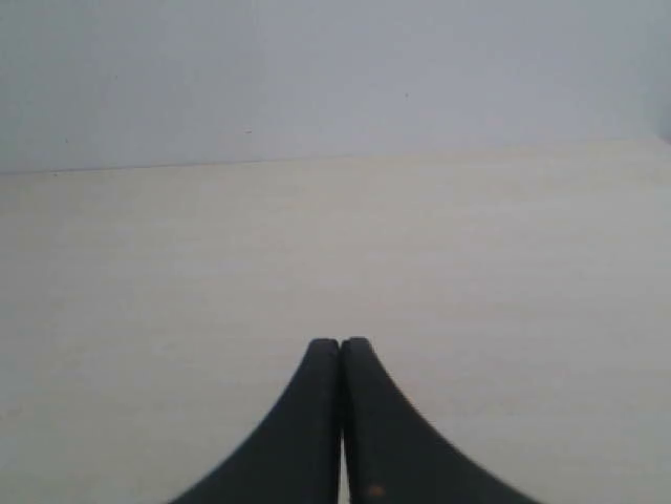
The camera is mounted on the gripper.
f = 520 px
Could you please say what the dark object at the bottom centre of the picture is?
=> It appears to be the pair of dark gripper fingers belonging to the robot or hand-held gripper.
In this image, which is closer: pixel 617,204 or pixel 218,189?
=> Pixel 617,204.
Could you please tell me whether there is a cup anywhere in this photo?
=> No, there isn't.
Need to know if pixel 247,231 is further from the camera than the wall at pixel 336,74. Answer yes or no.
=> No.
How far does pixel 68,319 lie from the point of view of this shot?
=> About 451 mm.
Tell me the distance from the viewpoint to pixel 510,18.
=> About 636 mm.
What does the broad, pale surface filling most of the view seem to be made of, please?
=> It seems to be made of light-coloured wood or a wood-look laminate.
